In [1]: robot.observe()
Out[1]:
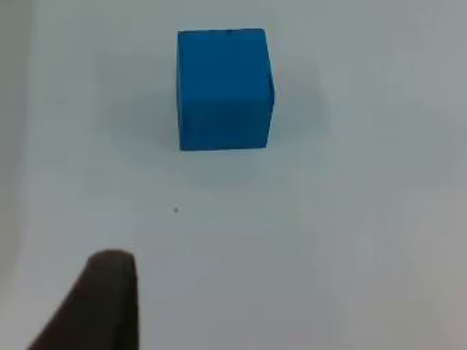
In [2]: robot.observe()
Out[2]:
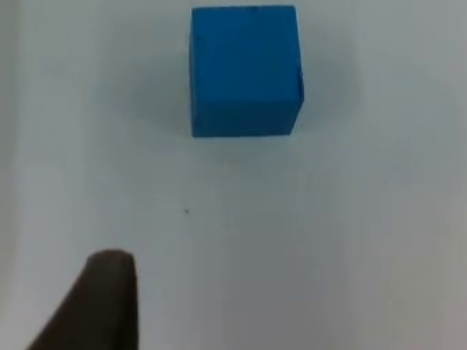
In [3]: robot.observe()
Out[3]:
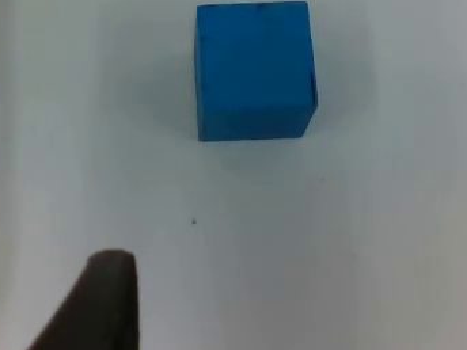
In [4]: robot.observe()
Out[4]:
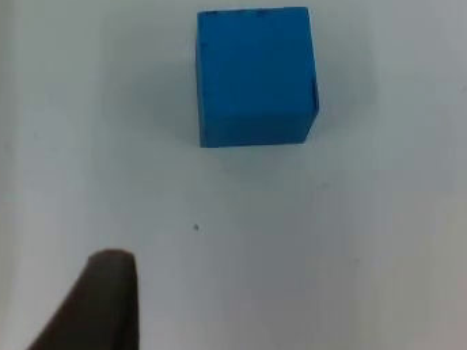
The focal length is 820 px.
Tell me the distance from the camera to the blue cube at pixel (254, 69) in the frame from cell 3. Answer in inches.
Close to 13.8 inches.
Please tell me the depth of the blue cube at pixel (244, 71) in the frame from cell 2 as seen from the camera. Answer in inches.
Estimated at 14.8 inches.
